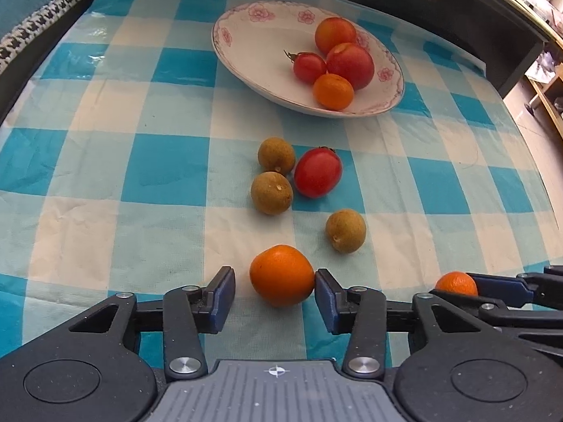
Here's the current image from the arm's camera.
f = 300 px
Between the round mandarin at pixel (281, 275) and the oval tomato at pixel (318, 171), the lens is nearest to the round mandarin.
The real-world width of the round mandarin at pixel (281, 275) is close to 30 mm.
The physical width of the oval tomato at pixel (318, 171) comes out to 30 mm.
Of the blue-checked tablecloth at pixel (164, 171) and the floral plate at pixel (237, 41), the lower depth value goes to the blue-checked tablecloth.
